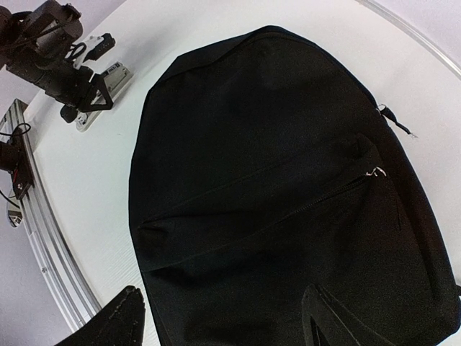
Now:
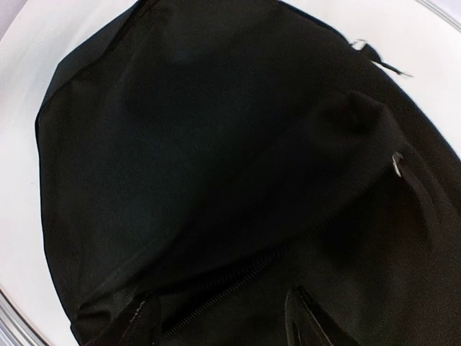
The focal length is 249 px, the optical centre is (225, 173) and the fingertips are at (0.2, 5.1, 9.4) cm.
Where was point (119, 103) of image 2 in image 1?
[220, 100]
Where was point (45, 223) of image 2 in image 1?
[135, 160]
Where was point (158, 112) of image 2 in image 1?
[245, 114]
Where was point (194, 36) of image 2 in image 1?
[279, 73]
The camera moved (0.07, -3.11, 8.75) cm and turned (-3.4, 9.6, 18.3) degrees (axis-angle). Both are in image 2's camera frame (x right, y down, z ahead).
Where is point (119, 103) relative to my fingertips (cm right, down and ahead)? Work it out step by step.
Same point in image 1: (220, 100)
Lens distortion: too large to triangulate
Depth ~ 15.8 cm
Right of the camera ~ -7.3 cm
Down from the camera ~ -4.9 cm
From the fingertips = (right, down, depth) - fingertips = (-7.3, -4.9, 15.8) - (0.2, 5.1, 9.4) = (-7.5, -10.0, 6.4) cm
Between the fingers? no
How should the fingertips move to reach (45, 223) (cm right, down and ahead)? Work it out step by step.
Same point in image 1: (135, 160)
Lens distortion: too large to triangulate
Depth ~ 17.1 cm
Right of the camera ~ -15.4 cm
Down from the camera ~ 4.2 cm
From the fingertips = (right, down, depth) - fingertips = (-15.4, 4.2, 17.1) - (0.2, 5.1, 9.4) = (-15.6, -0.9, 7.7) cm
Between the fingers? no
